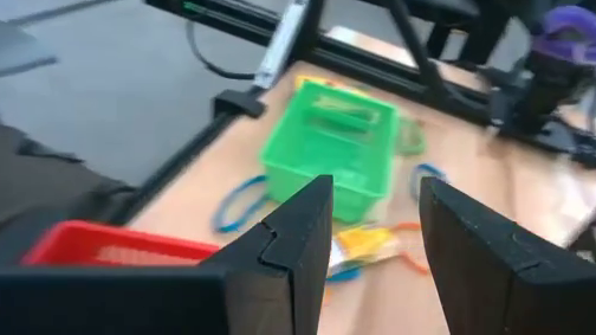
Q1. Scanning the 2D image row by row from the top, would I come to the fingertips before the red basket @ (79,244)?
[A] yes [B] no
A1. A

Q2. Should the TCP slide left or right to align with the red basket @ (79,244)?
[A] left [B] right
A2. A

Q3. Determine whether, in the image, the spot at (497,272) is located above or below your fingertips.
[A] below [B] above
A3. A

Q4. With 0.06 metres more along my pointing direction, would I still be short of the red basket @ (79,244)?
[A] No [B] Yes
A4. B

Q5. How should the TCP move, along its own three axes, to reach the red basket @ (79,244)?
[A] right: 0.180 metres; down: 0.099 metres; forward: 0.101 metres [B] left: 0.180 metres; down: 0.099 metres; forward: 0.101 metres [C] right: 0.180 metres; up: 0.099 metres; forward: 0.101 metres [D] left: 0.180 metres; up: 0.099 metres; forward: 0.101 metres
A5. B

